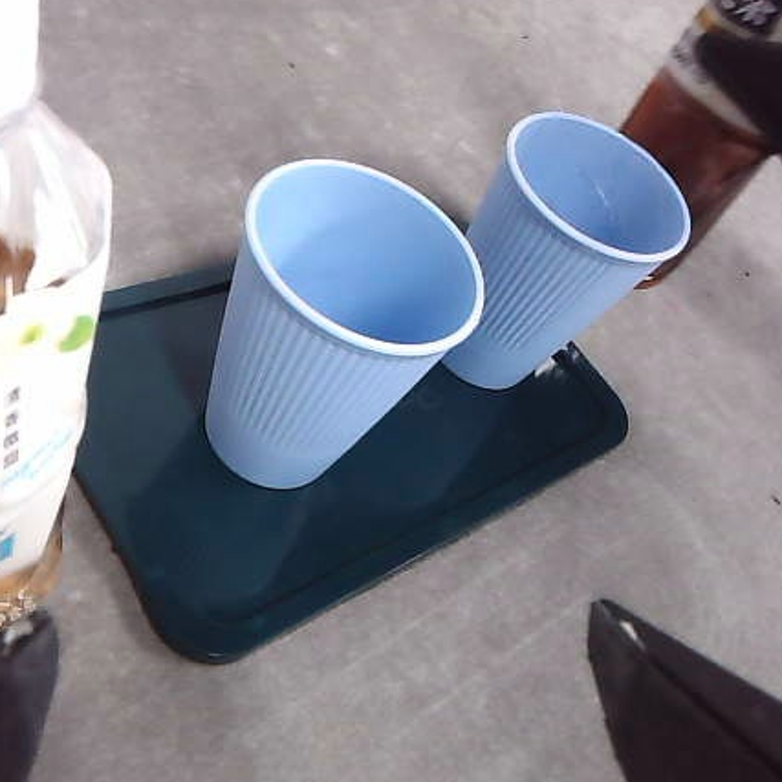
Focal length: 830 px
Do we move right or left to line up with the dark bottle at (678, 136)?

right

Is the tray at (202, 575) leftwards compared to the claw?

yes

Range to the dark bottle at (678, 136)? (in mm) Digits only.

383

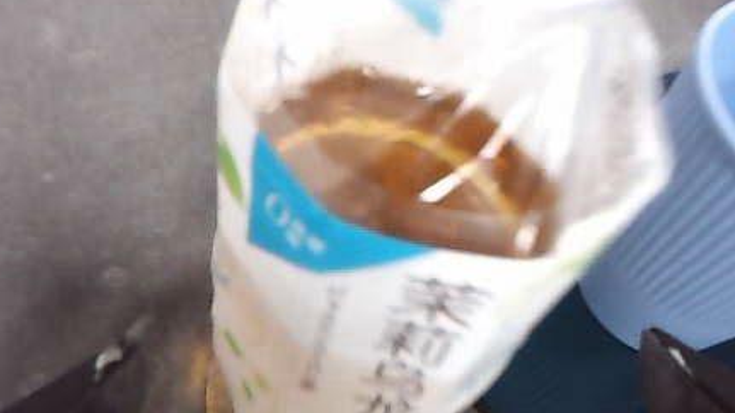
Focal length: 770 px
Range to the bottle at (415, 222)? (in mm) Digits only.

88

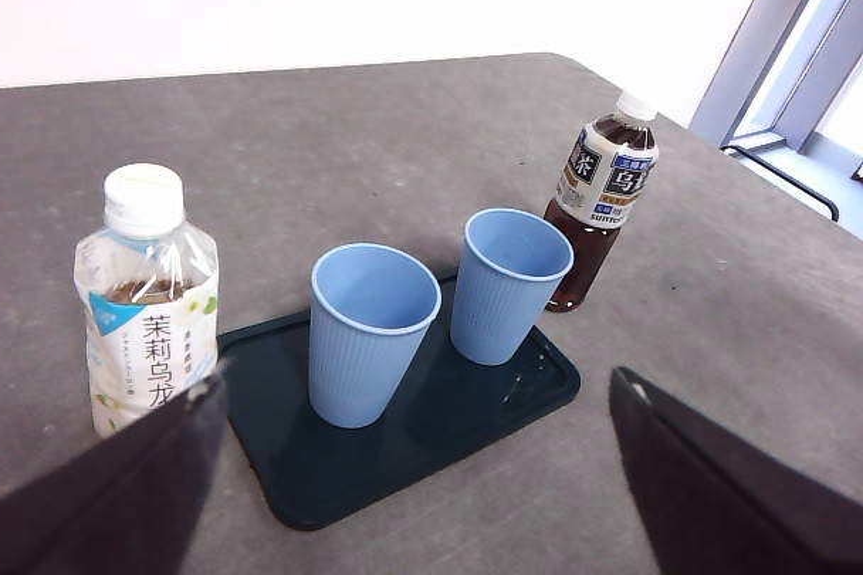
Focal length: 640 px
Range to the pale bottle at (146, 305)? (in mm) Digits only.

268

